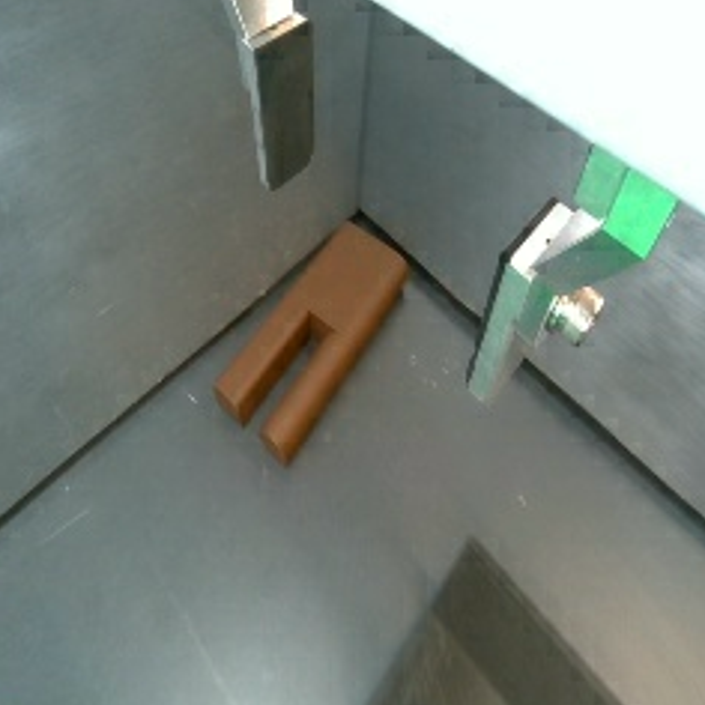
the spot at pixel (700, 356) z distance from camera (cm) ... 29
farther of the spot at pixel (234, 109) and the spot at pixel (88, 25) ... spot at pixel (234, 109)
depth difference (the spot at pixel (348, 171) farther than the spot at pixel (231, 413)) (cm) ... 8
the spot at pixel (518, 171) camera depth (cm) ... 34
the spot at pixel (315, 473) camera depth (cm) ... 31
